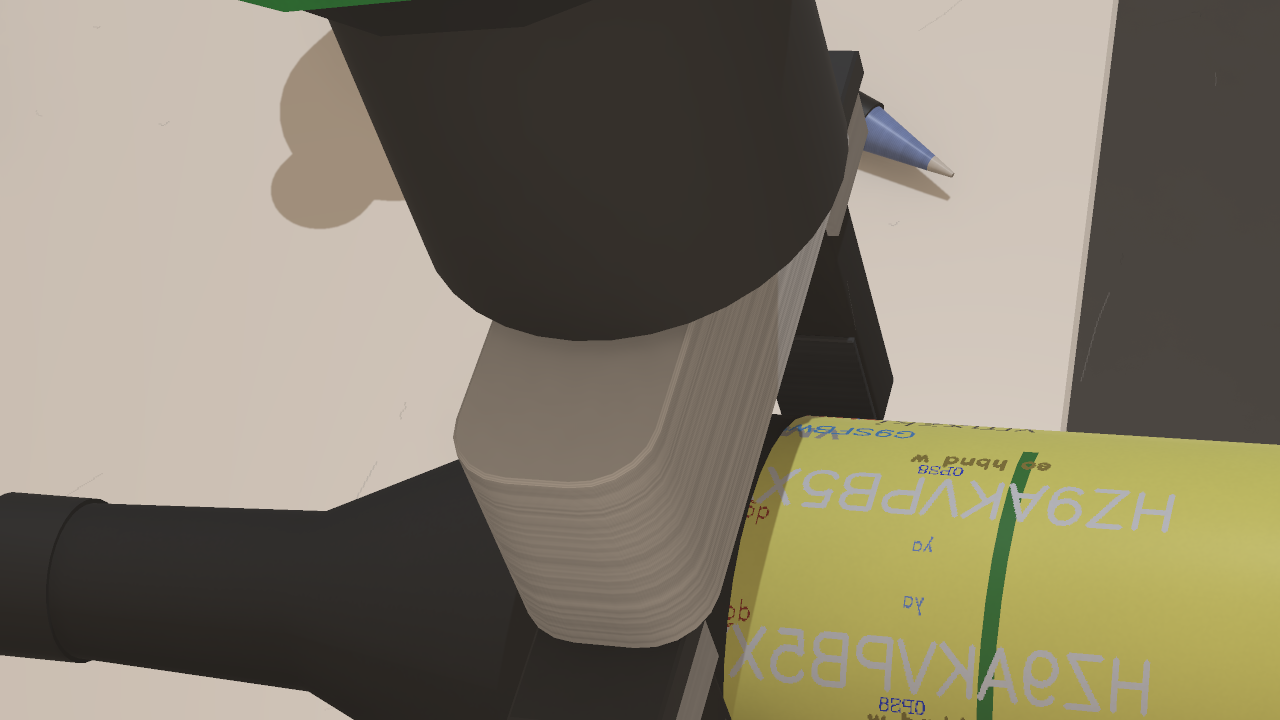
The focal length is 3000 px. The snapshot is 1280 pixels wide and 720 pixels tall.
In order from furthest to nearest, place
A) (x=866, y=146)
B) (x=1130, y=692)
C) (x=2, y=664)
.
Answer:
1. (x=866, y=146)
2. (x=2, y=664)
3. (x=1130, y=692)

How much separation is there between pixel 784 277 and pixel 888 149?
1.920 feet

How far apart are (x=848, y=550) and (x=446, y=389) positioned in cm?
52.2

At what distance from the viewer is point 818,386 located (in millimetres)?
507

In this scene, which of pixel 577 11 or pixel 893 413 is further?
pixel 893 413

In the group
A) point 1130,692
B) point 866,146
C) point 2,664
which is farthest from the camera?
point 866,146

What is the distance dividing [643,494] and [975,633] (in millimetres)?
84

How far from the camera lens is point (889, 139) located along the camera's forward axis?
39.90 inches

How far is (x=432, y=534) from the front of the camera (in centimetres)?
49.5

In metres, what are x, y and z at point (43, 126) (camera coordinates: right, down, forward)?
(-0.207, -0.081, 1.040)

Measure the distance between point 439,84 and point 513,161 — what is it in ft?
0.047

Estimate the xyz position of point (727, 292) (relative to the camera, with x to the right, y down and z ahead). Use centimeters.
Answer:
(1.1, -0.9, 39.3)

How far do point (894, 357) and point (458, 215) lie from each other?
60.5cm

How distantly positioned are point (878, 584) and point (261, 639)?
0.118 metres

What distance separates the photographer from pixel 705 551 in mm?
408

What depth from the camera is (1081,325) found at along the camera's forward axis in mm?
1812

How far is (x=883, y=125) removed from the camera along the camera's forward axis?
1.014 metres

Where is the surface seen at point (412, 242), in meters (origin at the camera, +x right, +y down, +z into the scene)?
(-0.077, -0.040, 1.009)

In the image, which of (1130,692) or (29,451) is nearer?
(1130,692)

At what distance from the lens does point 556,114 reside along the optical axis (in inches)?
14.30

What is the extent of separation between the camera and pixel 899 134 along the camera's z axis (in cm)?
101.4

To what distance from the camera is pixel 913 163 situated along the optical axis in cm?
101.4
